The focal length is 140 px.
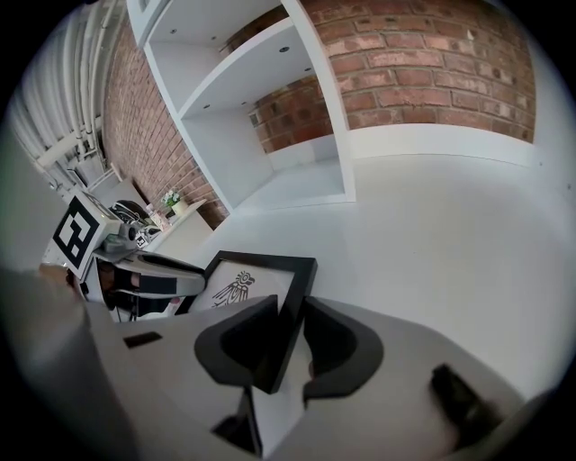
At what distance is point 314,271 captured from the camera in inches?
5.07

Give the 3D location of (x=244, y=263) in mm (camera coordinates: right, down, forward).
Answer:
(-56, 40, 155)

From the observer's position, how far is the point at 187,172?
725mm

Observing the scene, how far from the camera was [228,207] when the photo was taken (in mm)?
319

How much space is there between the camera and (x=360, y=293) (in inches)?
4.04

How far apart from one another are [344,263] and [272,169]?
16.66 inches

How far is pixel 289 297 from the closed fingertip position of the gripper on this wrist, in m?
0.015

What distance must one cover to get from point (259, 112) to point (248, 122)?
0.107 metres

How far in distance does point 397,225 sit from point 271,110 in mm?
514

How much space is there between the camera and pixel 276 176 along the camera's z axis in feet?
1.285

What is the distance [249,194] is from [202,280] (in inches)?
10.10

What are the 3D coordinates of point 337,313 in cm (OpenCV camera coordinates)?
(2.8, 5.2, 7.4)

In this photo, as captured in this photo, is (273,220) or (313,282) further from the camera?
(273,220)

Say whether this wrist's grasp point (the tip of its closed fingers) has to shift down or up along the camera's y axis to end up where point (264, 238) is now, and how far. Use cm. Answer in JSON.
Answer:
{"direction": "up", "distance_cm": 4.1}

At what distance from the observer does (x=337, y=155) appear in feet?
1.136

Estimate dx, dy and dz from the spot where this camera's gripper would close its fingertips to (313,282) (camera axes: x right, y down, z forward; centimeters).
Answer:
(2.9, -0.2, 2.0)

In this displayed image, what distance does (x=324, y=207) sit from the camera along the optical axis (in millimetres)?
210

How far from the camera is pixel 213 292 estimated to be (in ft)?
0.478

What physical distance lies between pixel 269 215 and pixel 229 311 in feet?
0.641

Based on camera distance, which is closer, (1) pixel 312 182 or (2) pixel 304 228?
(2) pixel 304 228

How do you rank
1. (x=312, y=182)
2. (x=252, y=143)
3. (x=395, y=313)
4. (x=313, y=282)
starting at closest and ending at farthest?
1. (x=395, y=313)
2. (x=313, y=282)
3. (x=312, y=182)
4. (x=252, y=143)

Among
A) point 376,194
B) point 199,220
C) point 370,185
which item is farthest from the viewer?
point 199,220

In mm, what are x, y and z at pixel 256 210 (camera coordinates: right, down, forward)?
(-72, -42, 279)

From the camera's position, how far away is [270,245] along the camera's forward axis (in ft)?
0.615

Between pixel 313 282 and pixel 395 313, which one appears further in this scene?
pixel 313 282

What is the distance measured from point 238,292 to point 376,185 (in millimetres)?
265

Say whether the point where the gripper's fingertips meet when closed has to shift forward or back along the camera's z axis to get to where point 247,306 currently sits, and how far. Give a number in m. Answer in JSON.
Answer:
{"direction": "back", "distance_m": 0.022}
